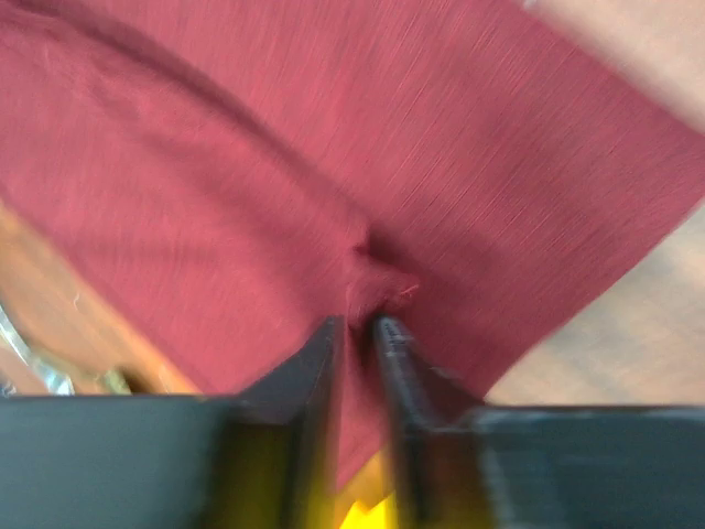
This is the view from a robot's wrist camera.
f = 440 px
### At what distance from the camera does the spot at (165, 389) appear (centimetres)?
around 29.5 centimetres

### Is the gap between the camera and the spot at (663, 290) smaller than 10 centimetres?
no

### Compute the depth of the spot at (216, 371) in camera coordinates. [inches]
around 10.6 inches

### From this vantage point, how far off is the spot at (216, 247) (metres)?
around 0.236 metres

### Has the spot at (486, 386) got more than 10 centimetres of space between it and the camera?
yes

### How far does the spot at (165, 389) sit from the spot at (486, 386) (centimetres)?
around 21.8 centimetres

